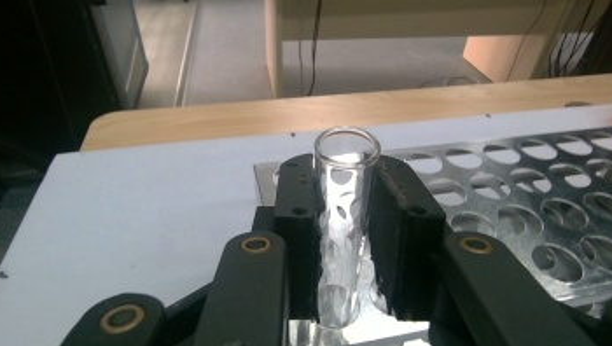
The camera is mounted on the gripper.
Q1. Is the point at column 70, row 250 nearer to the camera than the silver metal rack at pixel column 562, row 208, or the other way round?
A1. The silver metal rack at pixel column 562, row 208

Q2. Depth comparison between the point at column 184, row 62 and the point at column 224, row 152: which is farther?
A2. The point at column 184, row 62

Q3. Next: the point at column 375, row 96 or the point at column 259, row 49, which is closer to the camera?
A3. The point at column 375, row 96

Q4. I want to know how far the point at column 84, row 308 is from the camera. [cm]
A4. 20.9cm

